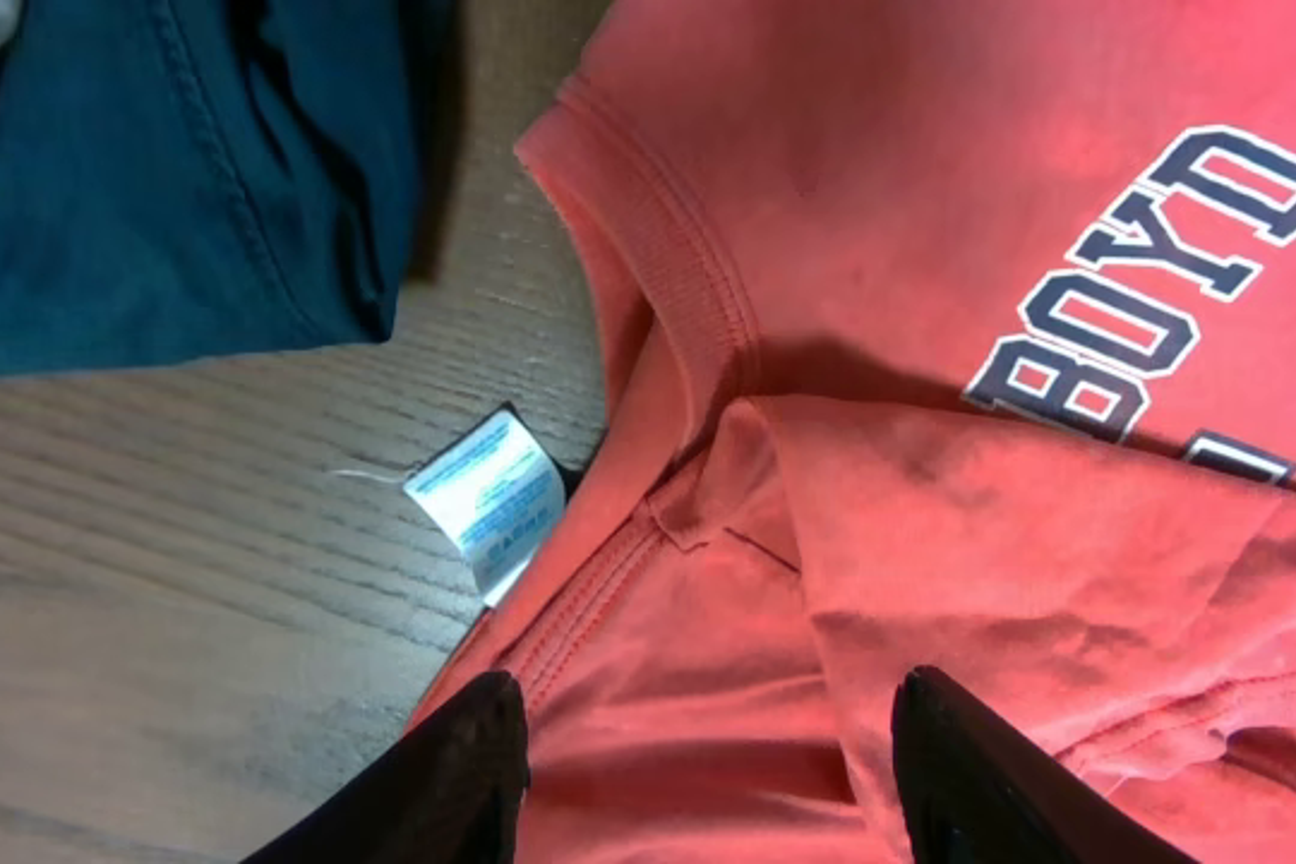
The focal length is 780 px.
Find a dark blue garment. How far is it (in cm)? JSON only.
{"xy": [190, 229], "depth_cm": 13.8}
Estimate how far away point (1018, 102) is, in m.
0.182
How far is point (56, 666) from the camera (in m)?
0.191
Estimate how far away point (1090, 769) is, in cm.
20.7
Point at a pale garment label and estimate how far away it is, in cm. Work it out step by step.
Position in the image: (490, 490)
Opposite edges: (453, 541), (552, 466)
Size in the image = √((552 - 453)² + (541 - 466)²) = 124 px
Actual size ≈ 3.1 cm
Depth = focal length × actual size / size in the image = 780 × 3.1 / 124 = 19.5 cm
